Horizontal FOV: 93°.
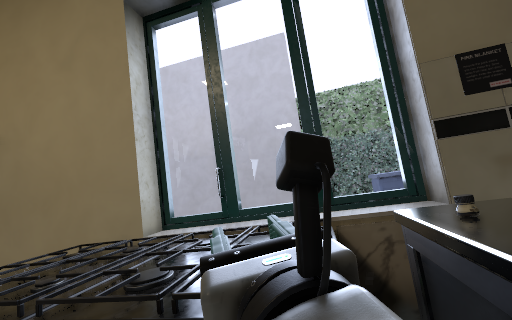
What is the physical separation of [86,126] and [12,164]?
516 mm

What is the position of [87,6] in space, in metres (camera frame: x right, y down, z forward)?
(-0.875, -0.797, 1.252)

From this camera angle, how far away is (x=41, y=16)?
1329mm

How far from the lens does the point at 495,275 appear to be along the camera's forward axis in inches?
13.39

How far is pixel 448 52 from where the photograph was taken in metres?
0.829

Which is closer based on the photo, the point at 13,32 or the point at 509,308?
the point at 509,308

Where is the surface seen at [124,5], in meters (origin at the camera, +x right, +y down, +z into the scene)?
(-0.654, -0.769, 1.200)

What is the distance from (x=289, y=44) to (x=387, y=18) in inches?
16.92

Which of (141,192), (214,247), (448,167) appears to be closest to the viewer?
(214,247)

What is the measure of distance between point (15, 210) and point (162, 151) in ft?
2.753

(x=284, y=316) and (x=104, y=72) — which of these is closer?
(x=284, y=316)

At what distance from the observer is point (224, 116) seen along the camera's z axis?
115.6 cm

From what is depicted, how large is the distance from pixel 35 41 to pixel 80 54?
13.43 inches

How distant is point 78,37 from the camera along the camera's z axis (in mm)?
1250

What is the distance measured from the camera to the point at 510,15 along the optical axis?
794 mm

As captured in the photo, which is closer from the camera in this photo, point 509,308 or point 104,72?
point 509,308

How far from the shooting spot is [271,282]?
0.114 m

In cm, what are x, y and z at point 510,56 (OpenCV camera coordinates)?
(82.5, -33.5, 78.1)

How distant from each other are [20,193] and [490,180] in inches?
80.46

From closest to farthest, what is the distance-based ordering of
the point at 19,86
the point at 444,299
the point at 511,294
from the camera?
1. the point at 511,294
2. the point at 444,299
3. the point at 19,86

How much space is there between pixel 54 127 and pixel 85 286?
104.8 cm

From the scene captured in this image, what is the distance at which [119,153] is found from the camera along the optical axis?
3.706ft

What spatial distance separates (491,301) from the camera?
35.9cm
